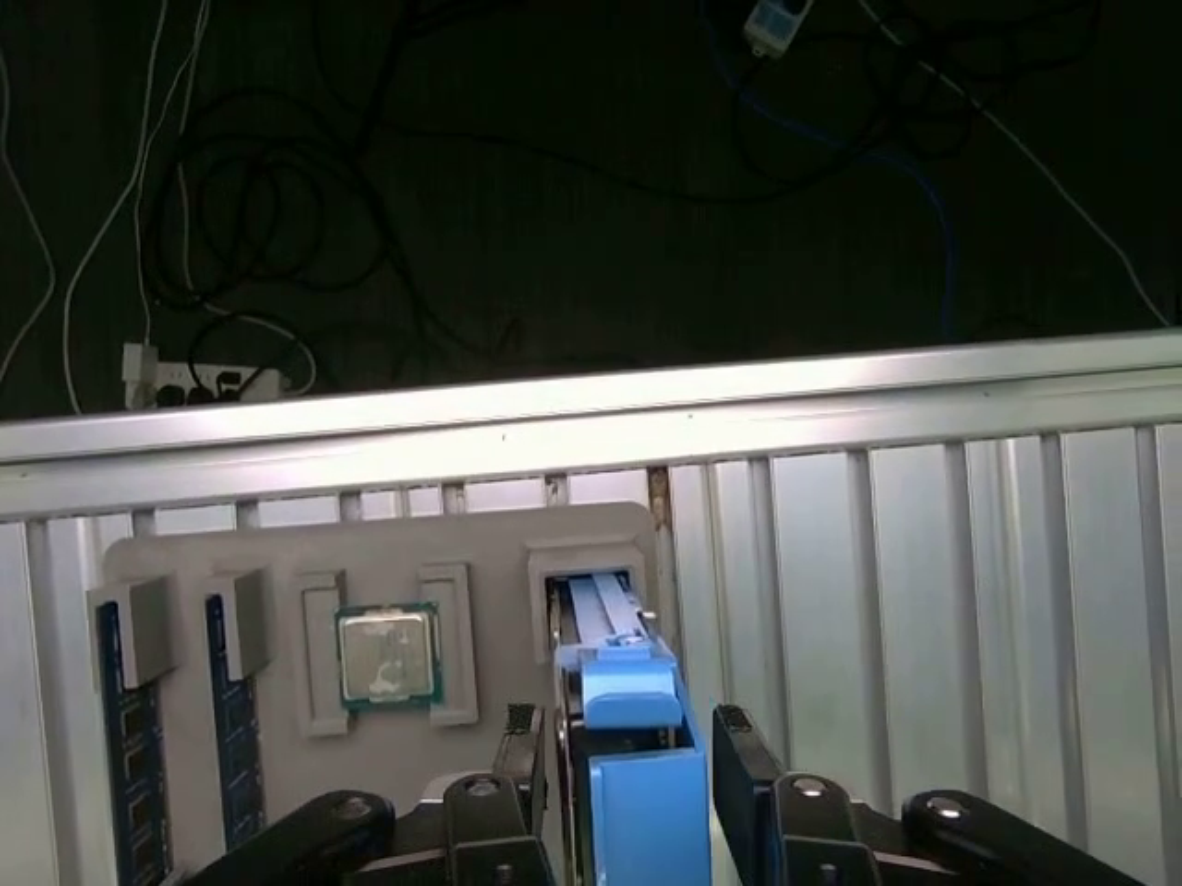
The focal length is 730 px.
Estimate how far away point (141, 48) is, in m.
1.090
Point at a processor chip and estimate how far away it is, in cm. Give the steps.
Pixel: (388, 641)
Edge pixels: (385, 605), (390, 705)
Size in pixels = √((390 - 385)² + (705 - 605)²) = 100 px
Real size ≈ 3.6 cm
Depth = focal length × real size / size in pixels = 730 × 3.6 / 100 = 26.3 cm
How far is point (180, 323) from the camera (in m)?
1.102
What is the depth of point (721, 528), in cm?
28.7
